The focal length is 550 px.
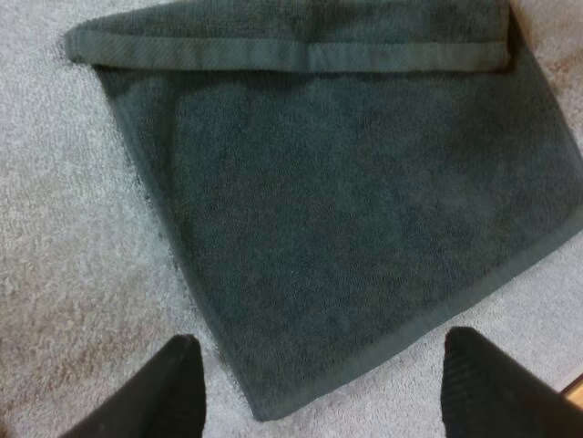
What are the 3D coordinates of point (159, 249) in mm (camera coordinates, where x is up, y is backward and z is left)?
(-12, -317, 82)

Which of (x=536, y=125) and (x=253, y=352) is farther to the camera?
(x=536, y=125)

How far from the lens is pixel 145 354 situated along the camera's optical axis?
0.31 metres

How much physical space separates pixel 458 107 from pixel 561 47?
0.343 feet

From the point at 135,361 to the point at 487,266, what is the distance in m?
0.23

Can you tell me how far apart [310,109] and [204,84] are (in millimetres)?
67

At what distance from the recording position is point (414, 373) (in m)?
0.36

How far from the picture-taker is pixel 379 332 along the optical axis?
35.1cm

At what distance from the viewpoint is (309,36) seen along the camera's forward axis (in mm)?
357

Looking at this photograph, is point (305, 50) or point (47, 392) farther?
point (305, 50)

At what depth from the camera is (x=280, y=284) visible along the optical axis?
1.089 ft

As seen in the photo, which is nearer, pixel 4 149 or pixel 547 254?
pixel 4 149

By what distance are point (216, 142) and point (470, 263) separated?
186 millimetres

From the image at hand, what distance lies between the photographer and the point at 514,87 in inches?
15.71

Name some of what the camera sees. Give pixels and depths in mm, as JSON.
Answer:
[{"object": "mat", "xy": [55, 229], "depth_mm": 302}, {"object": "towel", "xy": [346, 210], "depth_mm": 352}]

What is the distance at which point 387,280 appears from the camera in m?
0.36

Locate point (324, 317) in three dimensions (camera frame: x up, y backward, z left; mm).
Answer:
(-54, -338, -13)

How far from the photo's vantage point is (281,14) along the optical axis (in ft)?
1.16
